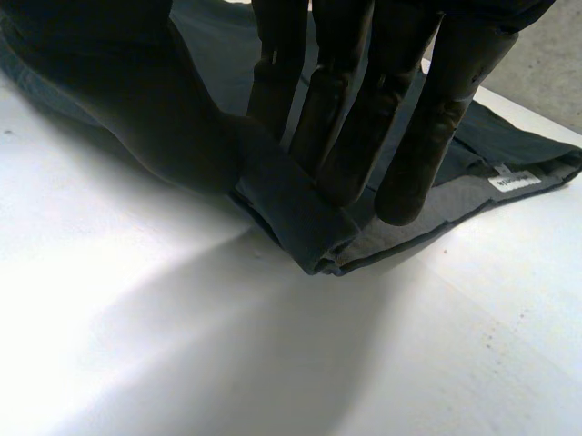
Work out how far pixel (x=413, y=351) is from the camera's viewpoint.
The camera sees pixel (x=413, y=351) at a depth of 15.0 centimetres.

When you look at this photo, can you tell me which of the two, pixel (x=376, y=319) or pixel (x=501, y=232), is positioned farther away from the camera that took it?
Between pixel (x=376, y=319) and pixel (x=501, y=232), the object deeper in the scene is pixel (x=501, y=232).

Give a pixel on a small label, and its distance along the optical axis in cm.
(x=514, y=182), 28.9 centimetres

